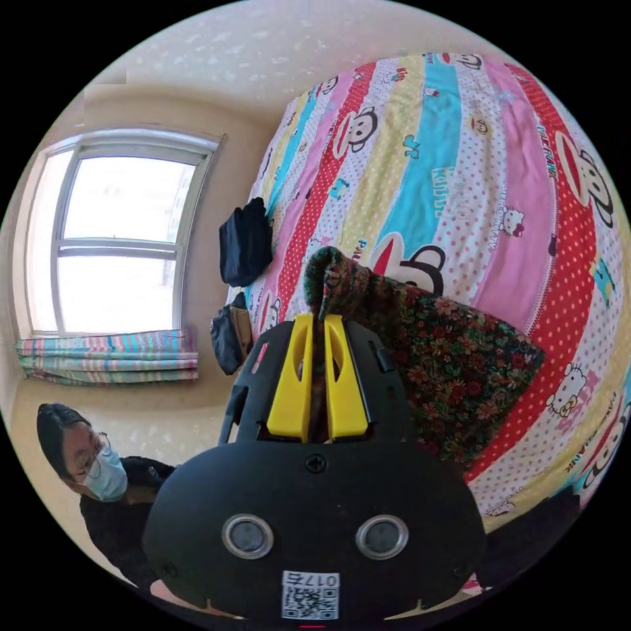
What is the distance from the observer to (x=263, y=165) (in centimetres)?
75.0

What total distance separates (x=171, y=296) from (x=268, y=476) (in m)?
1.769

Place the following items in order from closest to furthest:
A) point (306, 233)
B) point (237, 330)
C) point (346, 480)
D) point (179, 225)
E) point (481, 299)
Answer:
point (346, 480)
point (481, 299)
point (306, 233)
point (237, 330)
point (179, 225)

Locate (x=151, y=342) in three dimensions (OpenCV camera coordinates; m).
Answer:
(-1.345, 0.170, 1.129)

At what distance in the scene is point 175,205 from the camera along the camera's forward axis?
3.295 feet

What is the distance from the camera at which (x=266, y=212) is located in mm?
739

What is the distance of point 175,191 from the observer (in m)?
0.949

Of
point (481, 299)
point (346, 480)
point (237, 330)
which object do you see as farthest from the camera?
point (237, 330)

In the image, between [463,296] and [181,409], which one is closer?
[463,296]

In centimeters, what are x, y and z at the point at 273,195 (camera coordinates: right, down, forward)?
(-19.1, -55.4, 68.7)

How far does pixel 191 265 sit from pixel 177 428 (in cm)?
122.6

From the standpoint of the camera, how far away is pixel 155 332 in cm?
115.8

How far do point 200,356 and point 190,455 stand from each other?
85.9 centimetres

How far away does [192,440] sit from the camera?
97.6cm

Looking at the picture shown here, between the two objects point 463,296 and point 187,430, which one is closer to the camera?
point 463,296

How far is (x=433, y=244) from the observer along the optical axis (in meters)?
0.272

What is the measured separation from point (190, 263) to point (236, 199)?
587 millimetres

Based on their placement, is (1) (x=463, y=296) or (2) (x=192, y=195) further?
(2) (x=192, y=195)

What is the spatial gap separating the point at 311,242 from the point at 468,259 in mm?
394

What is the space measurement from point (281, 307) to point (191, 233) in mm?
1089

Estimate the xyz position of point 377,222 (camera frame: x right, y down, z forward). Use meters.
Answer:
(0.128, -0.211, 0.347)

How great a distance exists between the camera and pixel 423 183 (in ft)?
0.877

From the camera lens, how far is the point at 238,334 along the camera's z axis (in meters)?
0.773
